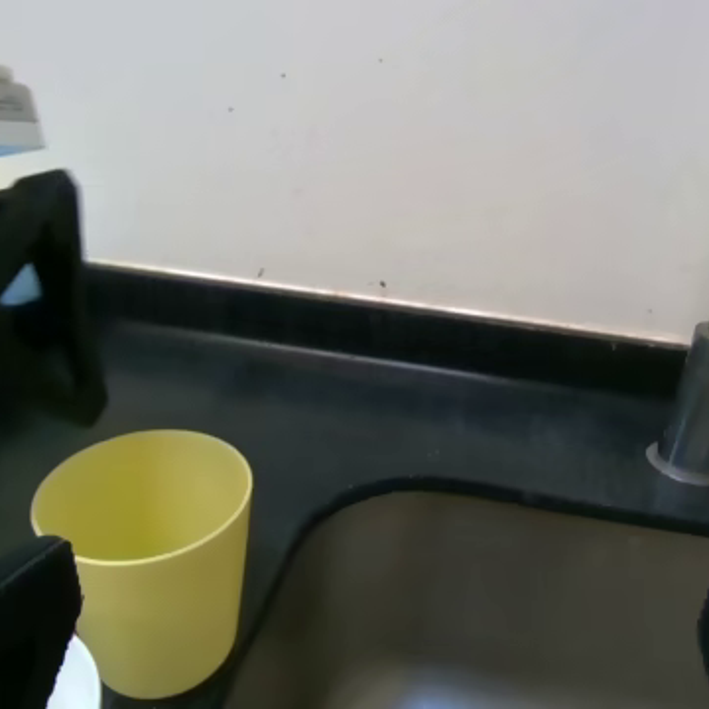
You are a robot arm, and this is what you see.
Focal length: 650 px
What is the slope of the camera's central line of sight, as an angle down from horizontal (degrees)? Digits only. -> 28
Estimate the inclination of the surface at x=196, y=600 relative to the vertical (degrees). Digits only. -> 3
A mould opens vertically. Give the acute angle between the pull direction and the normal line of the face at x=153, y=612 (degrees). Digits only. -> 88
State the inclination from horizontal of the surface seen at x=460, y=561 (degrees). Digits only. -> 10
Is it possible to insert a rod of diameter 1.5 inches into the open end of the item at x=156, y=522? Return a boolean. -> True
